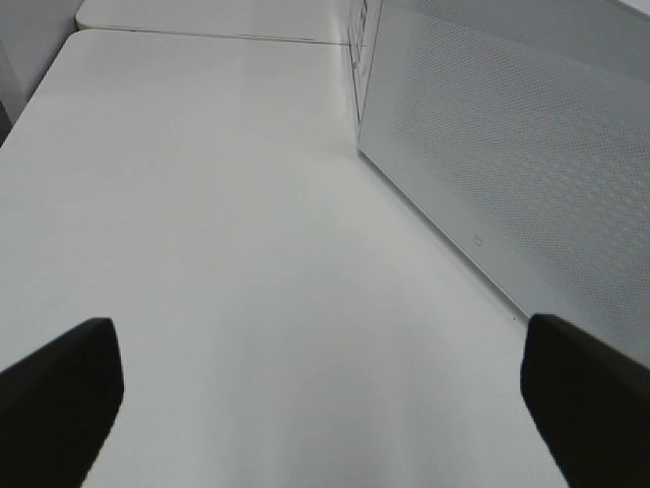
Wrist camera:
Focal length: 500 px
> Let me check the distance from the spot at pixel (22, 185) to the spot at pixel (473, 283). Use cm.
42.2 cm
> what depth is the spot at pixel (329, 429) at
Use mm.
336 mm
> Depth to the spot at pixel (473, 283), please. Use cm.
43.1 cm
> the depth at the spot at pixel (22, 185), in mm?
475 mm
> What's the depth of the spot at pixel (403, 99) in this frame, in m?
0.444 m
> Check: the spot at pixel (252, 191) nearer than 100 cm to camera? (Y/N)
Y
